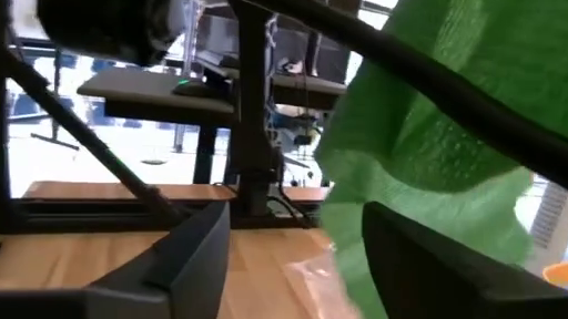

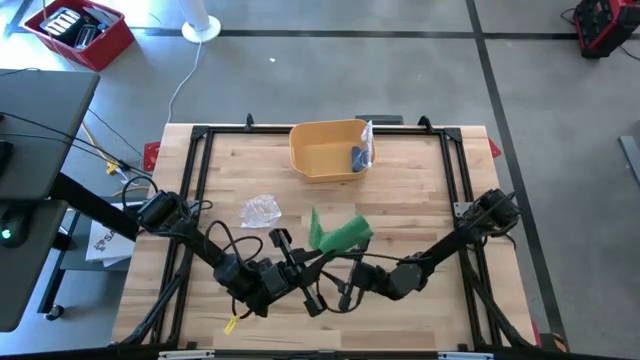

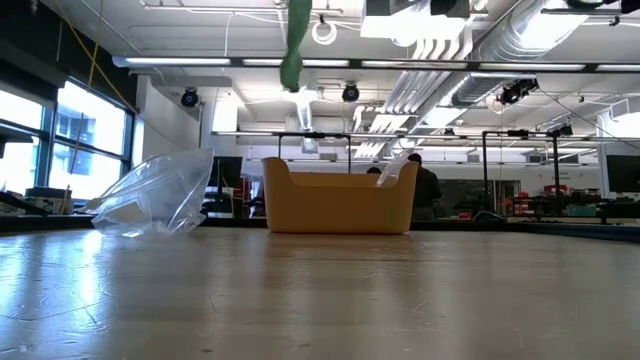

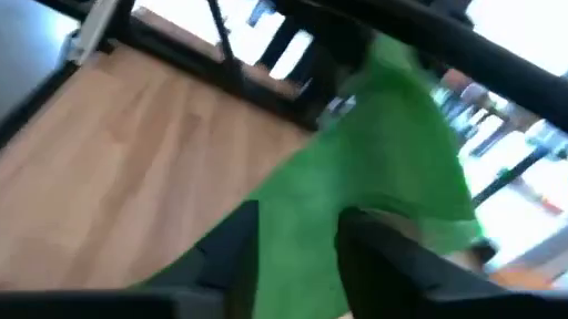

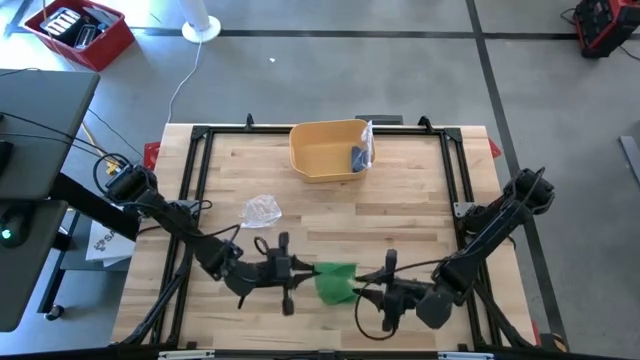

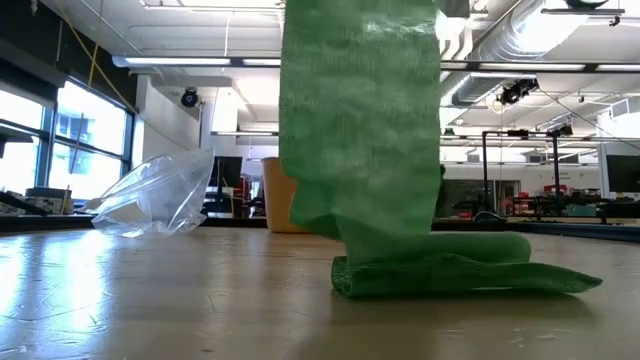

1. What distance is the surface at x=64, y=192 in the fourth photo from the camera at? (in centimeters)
The distance from the camera to the surface at x=64, y=192 in the fourth photo is 31.6 centimeters.
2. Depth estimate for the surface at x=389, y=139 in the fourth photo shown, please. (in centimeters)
The distance from the camera to the surface at x=389, y=139 in the fourth photo shown is 11.2 centimeters.
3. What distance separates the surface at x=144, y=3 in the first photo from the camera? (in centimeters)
The distance from the camera to the surface at x=144, y=3 in the first photo is 17.9 centimeters.
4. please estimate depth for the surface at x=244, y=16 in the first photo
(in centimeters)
The camera is separated from the surface at x=244, y=16 in the first photo by 42.7 centimeters.
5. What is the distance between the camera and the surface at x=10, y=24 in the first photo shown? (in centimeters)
The surface at x=10, y=24 in the first photo shown has a depth from the camera of 38.8 centimeters.
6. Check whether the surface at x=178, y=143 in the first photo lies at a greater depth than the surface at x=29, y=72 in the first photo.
yep
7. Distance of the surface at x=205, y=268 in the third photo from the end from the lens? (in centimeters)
From the look of it, the surface at x=205, y=268 in the third photo from the end is 6.5 centimeters from the camera.
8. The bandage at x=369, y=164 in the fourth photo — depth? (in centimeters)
Relative to the camera, the bandage at x=369, y=164 in the fourth photo sits at a depth of 11.3 centimeters.
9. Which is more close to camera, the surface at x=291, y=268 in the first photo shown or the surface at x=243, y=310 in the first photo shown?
Of the surface at x=243, y=310 in the first photo shown and the surface at x=291, y=268 in the first photo shown, the one nearer the lens is the surface at x=243, y=310 in the first photo shown.
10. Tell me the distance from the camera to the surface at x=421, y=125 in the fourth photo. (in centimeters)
Looking through the camera, the surface at x=421, y=125 in the fourth photo is about 11.2 centimeters away.
